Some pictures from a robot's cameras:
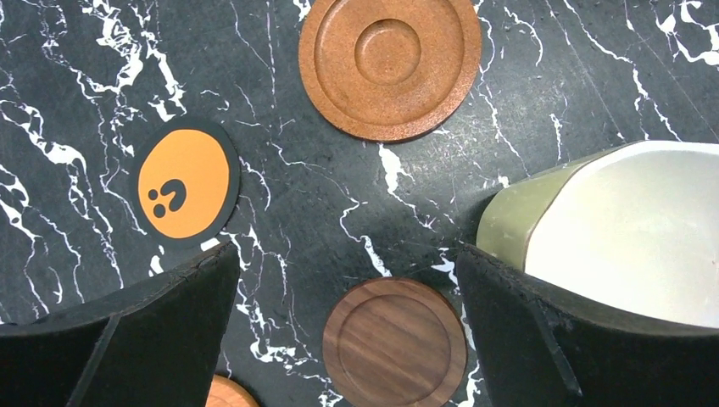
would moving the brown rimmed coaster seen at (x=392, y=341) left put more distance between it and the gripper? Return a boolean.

False

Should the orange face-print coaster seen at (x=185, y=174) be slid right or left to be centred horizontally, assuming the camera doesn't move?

right

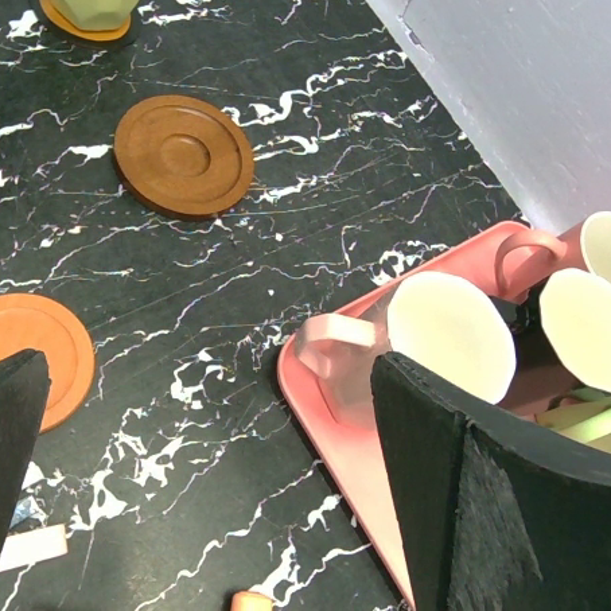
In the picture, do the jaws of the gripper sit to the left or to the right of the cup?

left

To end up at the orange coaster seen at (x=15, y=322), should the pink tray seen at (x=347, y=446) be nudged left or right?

left

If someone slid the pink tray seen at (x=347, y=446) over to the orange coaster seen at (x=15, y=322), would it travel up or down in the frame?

up

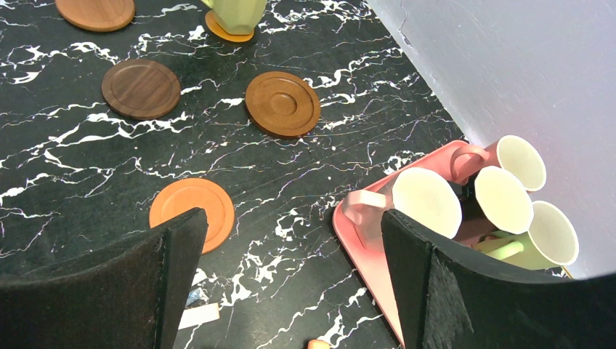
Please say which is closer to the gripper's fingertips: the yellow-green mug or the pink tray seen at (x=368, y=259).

pink tray

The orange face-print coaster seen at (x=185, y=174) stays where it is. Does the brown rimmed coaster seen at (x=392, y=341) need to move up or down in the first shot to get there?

up

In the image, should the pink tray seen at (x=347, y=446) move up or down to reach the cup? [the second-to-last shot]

up

